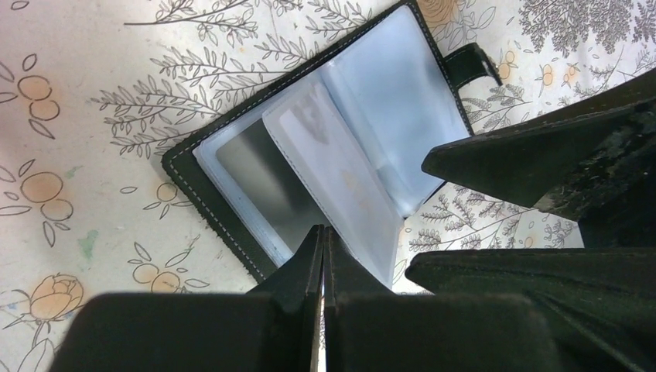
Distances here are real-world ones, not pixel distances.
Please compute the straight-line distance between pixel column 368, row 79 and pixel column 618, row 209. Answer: about 12.4cm
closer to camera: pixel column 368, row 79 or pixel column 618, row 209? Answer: pixel column 618, row 209
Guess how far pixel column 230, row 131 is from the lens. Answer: about 14.1cm
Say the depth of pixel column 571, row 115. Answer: about 12.2cm
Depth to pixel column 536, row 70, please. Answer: about 23.8cm
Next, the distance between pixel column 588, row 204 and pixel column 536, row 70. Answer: about 13.7cm
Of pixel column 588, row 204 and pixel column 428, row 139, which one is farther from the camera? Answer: pixel column 428, row 139
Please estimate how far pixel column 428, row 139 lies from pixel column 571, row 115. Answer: about 7.7cm
